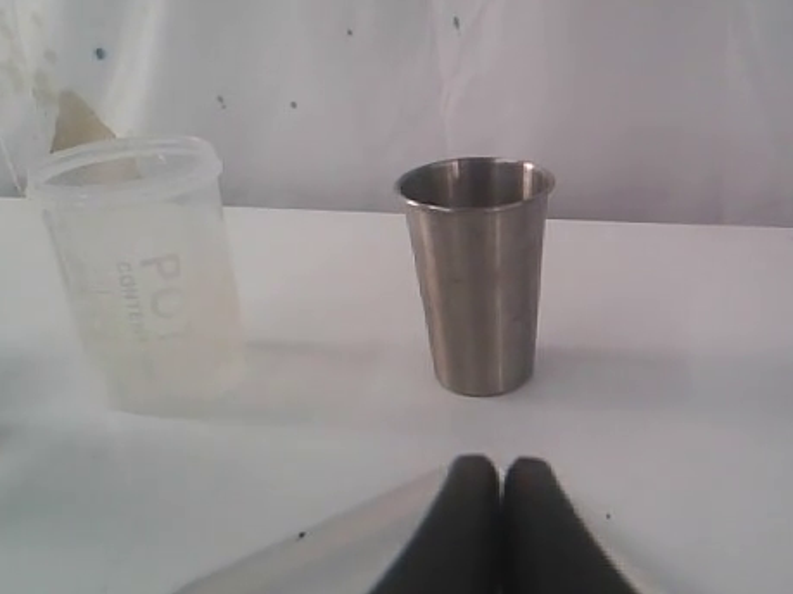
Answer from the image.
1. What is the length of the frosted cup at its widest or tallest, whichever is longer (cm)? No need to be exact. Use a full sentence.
Judging from the image, the frosted cup is about 16 centimetres long.
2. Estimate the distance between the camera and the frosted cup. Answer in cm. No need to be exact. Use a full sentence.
In camera coordinates, the frosted cup has a depth of 46 centimetres.
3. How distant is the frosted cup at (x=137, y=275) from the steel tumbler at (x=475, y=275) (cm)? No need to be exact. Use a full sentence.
Measured point to point, the steel tumbler and the frosted cup are 18 centimetres apart.
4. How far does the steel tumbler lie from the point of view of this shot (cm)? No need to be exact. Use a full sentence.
The camera is separated from the steel tumbler by 45 centimetres.
